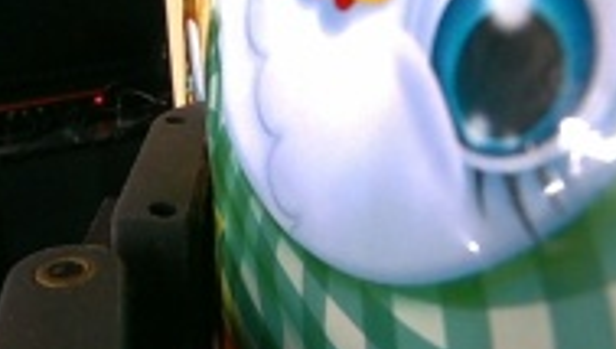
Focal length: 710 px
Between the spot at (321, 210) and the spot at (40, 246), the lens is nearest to the spot at (321, 210).
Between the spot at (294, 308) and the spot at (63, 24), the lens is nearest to the spot at (294, 308).
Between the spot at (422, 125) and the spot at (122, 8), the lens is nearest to the spot at (422, 125).
